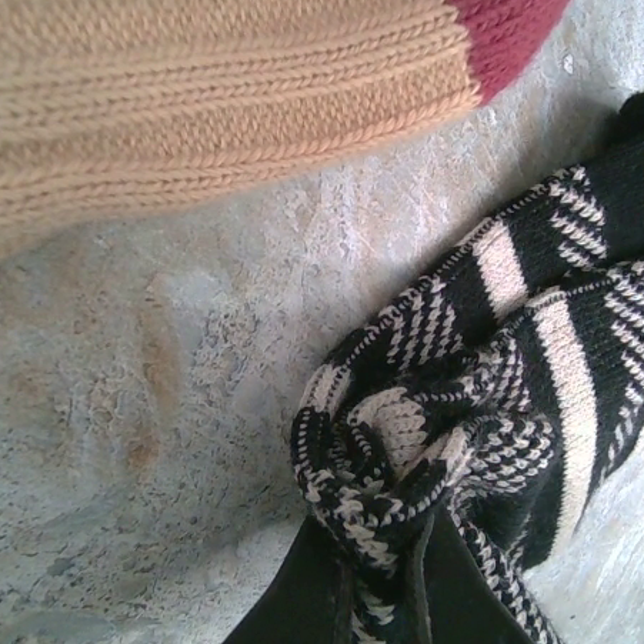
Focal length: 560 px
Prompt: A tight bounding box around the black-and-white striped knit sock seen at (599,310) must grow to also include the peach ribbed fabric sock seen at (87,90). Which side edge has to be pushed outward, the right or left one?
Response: Left

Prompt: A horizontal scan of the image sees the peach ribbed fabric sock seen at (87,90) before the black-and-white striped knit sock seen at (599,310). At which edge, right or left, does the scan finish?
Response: Right

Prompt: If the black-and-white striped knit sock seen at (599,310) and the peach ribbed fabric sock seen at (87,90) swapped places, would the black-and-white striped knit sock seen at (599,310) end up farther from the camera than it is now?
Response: No

